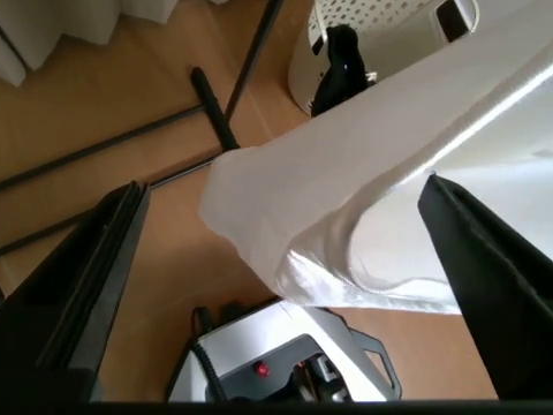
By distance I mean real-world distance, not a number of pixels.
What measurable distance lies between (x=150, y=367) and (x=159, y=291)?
0.20 m

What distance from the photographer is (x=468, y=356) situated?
4.103ft

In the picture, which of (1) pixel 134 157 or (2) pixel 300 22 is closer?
(1) pixel 134 157

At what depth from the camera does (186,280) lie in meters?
1.06

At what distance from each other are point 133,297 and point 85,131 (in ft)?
1.60

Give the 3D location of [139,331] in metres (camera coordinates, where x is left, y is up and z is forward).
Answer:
(0.373, -0.338, 1.002)

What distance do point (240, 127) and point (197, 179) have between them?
0.21 meters

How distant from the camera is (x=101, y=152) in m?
1.04

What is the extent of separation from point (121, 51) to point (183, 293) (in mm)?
748

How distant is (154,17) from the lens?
1.09 m

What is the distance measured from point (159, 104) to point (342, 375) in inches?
35.93

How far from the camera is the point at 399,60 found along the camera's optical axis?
1303mm

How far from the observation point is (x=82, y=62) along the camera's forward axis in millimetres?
1069

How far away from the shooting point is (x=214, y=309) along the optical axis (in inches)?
41.91

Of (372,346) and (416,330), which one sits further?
(416,330)

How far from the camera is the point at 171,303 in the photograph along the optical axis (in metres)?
1.04

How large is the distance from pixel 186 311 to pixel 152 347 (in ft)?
0.42

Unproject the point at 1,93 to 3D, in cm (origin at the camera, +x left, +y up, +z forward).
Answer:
(76.5, 31.6, 99.6)

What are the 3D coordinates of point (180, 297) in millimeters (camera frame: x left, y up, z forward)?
(273, -256, 1046)

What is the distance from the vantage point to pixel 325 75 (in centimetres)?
92.0

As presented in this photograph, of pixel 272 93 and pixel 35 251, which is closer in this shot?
pixel 35 251
